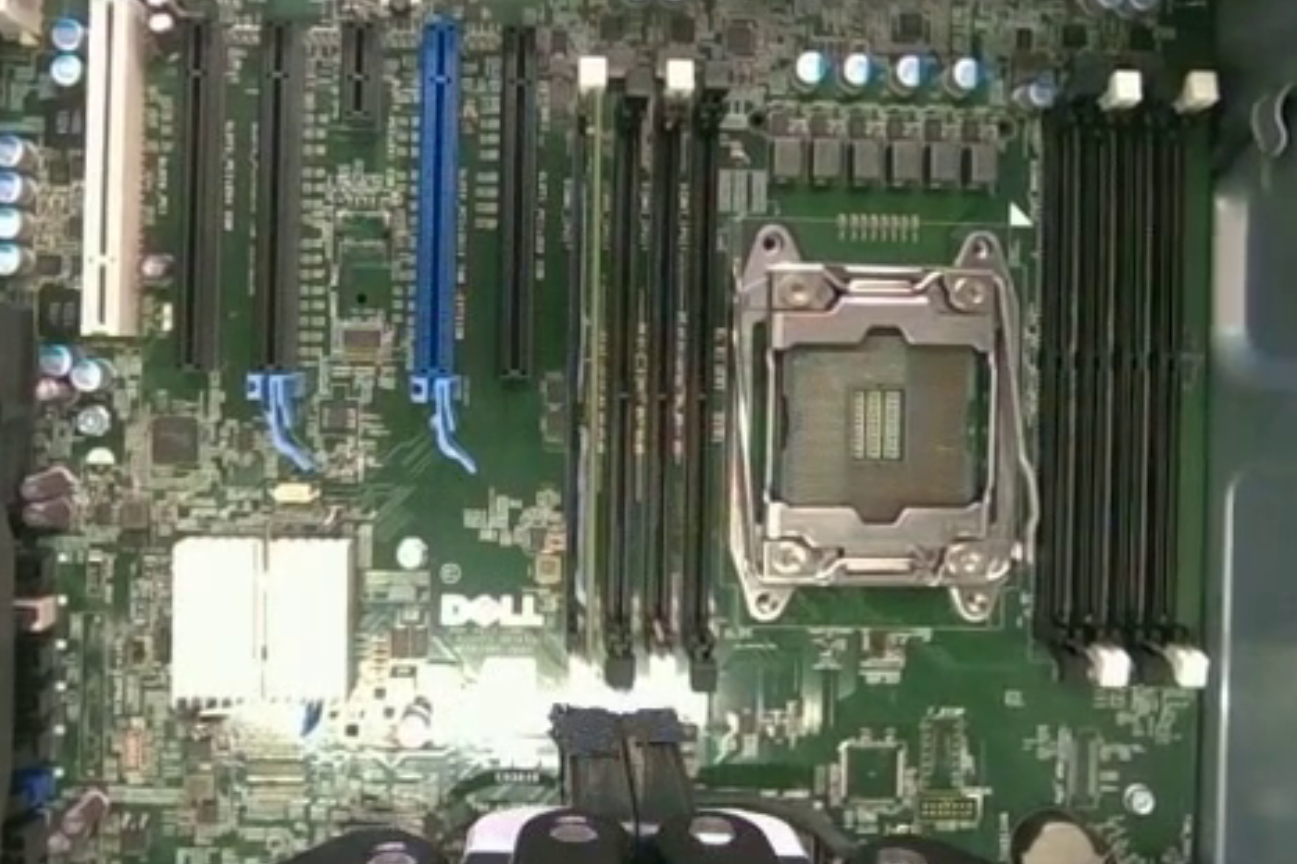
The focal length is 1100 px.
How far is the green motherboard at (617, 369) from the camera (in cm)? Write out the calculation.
True span ≈ 30.7 cm
Opposite edges: (45, 366), (1200, 374)
Span in the image = sqrt((1200 - 45)^2 + (374 - 366)^2) = 1155 px
Distance from the camera = focal length * true span / span in the image = 1100 * 30.7 / 1155 = 29.2 cm
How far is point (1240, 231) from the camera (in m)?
0.29
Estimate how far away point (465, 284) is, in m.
0.29
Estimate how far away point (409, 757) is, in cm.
28.8
